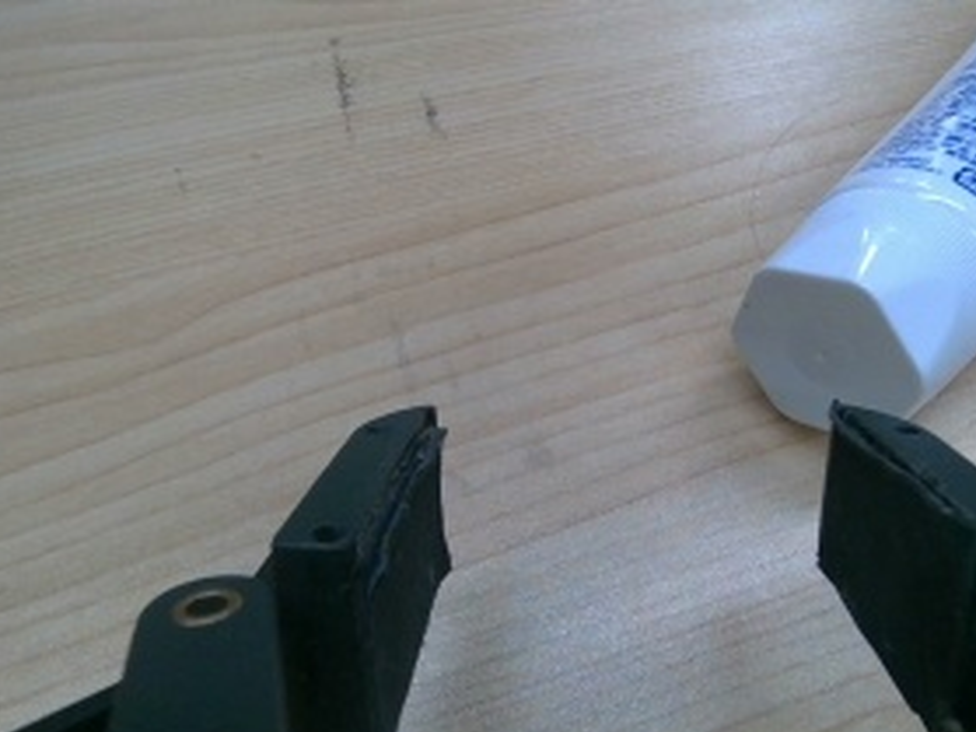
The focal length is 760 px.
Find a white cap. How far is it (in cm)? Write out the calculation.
Position in the image: (879, 299)
Endpoints: (777, 402), (967, 211)
Apparent span = √((967 − 777)² + (402 − 211)²) = 269 px
Real span ≈ 4.4 cm
Depth = focal length × real span ÷ apparent span = 760 × 4.4 ÷ 269 = 12.4 cm
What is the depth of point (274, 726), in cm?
5.3
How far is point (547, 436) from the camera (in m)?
0.150
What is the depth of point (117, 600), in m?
0.136
